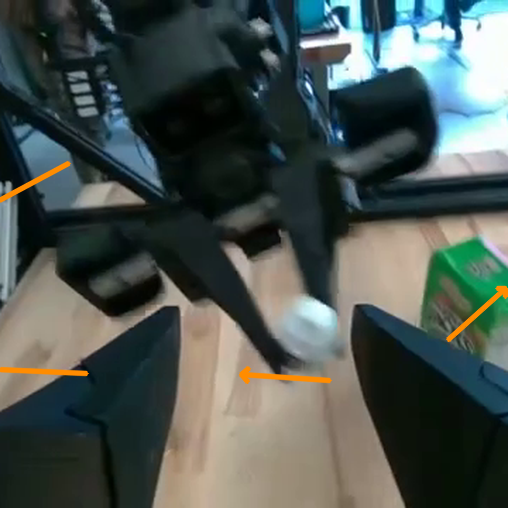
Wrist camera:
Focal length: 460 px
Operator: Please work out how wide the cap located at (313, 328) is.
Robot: 0.9 inches
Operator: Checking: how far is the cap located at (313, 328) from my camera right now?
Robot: 6.1 inches
